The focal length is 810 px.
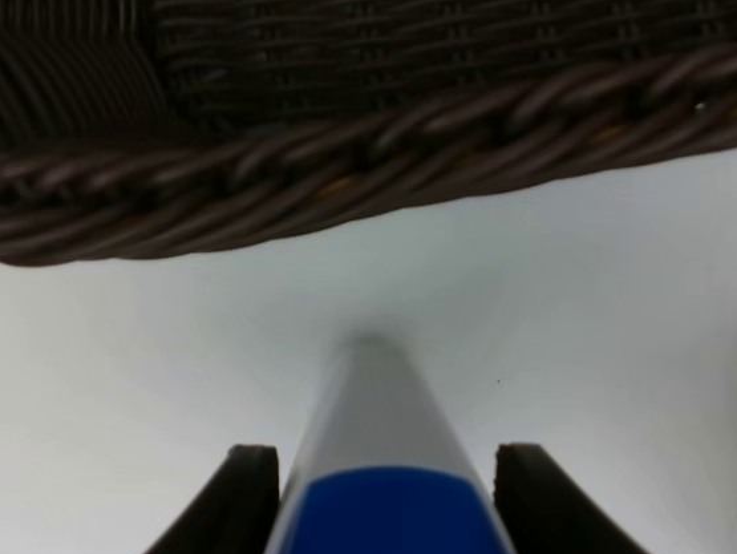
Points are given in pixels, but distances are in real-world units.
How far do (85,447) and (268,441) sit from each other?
0.047 meters

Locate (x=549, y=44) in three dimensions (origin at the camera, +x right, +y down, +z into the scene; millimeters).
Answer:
(45, -58, 204)

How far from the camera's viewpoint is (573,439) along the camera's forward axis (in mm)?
214

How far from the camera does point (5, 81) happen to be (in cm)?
13.5

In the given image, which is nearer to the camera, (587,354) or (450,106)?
(450,106)

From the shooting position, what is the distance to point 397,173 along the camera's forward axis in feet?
0.379

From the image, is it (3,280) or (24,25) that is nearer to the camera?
(24,25)

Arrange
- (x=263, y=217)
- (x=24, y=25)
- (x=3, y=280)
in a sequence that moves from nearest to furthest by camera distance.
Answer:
(x=263, y=217)
(x=24, y=25)
(x=3, y=280)

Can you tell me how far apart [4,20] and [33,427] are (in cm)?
10.8

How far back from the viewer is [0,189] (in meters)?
0.114

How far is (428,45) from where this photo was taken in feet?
0.667

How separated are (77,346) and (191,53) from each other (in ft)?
0.263

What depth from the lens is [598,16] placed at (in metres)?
0.204

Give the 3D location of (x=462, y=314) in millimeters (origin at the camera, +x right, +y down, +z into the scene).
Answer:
(25, 10, 212)

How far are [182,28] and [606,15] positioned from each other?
0.346 feet

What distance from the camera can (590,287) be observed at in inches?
8.35

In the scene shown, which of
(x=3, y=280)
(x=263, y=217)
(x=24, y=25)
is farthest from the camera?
(x=3, y=280)

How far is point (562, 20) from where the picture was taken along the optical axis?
0.669 feet

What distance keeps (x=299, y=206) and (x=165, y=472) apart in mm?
121

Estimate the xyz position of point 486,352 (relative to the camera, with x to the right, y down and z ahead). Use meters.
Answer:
(0.031, 0.020, 0.212)

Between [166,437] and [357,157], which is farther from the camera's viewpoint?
[166,437]

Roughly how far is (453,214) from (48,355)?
0.111 meters

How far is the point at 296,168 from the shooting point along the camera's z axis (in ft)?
0.378
